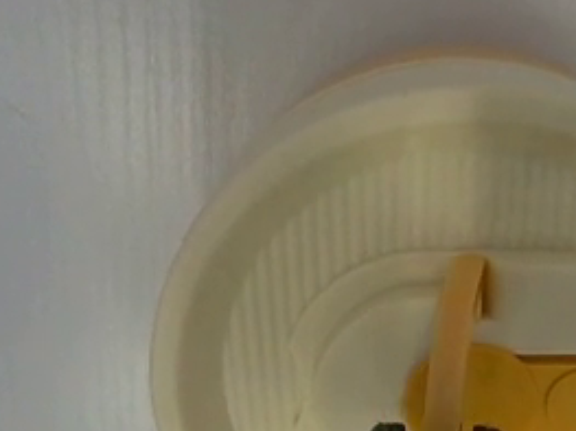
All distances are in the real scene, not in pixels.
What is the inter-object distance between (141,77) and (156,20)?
1.4 centimetres

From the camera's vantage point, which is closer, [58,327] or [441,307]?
[441,307]

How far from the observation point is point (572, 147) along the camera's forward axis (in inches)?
5.58

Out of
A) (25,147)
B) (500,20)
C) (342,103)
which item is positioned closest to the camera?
(342,103)

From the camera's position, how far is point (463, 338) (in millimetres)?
145

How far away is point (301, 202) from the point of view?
152mm

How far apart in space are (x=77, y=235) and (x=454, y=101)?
11.9 centimetres

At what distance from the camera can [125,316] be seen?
0.234 meters

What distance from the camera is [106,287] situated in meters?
0.232

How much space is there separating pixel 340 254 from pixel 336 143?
0.066 feet

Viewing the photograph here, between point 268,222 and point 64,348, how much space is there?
108 mm

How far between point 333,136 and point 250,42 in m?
0.069

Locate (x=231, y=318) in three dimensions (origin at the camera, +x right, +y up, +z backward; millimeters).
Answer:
(-10, -19, -161)

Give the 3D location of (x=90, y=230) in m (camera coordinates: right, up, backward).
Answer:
(-0.048, -0.005, -0.227)

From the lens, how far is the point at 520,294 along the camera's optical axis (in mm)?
147

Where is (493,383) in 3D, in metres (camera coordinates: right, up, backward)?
(0.037, -0.030, -0.151)

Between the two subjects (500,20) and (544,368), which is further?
(500,20)

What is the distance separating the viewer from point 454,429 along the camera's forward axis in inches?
5.55

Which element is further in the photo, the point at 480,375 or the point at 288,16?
the point at 288,16

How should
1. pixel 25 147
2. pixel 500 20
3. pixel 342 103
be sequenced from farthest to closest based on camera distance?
pixel 25 147 → pixel 500 20 → pixel 342 103

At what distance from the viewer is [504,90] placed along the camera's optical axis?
0.141 metres

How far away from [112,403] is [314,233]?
114mm

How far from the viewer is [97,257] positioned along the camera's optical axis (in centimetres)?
23.0
